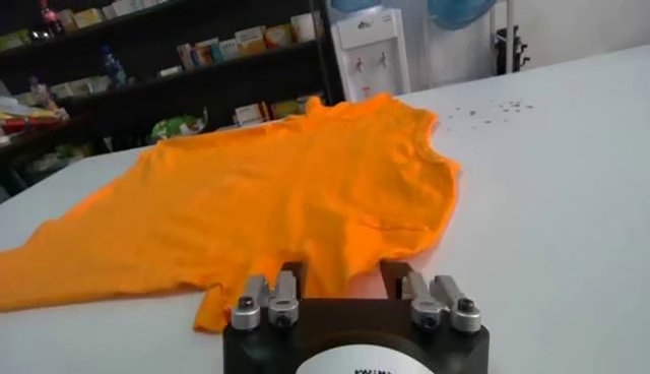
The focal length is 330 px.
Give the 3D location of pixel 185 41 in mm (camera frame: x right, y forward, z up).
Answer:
(-810, 1865, 829)

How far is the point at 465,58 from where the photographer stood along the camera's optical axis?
173.5 cm

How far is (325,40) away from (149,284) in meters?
1.582

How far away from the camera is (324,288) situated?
24.4cm

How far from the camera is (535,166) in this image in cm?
31.8

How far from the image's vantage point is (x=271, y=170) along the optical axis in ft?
1.488

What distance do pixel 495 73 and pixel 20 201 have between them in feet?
6.370

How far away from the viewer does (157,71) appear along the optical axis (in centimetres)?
198.1

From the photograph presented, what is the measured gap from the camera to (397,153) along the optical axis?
399 mm

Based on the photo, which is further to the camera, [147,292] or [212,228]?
[212,228]

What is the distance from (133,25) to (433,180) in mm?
2143

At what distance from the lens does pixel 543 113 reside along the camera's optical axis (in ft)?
1.339

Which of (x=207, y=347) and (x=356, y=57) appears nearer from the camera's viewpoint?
(x=207, y=347)

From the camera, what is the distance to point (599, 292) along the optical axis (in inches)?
7.62

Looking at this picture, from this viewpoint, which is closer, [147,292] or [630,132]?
[147,292]

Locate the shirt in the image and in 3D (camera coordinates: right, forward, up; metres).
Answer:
(273, 192), at (-0.066, 0.398, -0.005)

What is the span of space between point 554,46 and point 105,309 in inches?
83.49

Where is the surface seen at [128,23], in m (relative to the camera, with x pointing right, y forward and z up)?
(-1.120, 1.843, 0.918)
